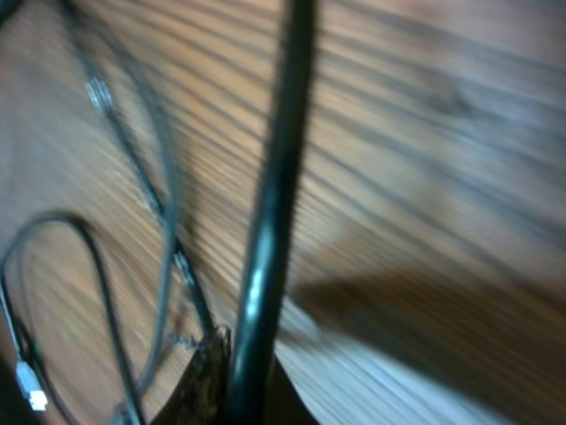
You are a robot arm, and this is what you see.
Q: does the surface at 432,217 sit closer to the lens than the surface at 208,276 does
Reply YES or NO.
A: YES.
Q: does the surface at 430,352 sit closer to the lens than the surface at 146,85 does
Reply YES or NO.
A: YES.
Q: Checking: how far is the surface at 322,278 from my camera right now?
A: 9.9 cm.
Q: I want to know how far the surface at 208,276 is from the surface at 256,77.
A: 6.5 cm.
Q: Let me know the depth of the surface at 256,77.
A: 9.5 cm.
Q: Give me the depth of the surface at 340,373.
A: 10.4 cm.
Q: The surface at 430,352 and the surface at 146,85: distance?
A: 10.9 cm.
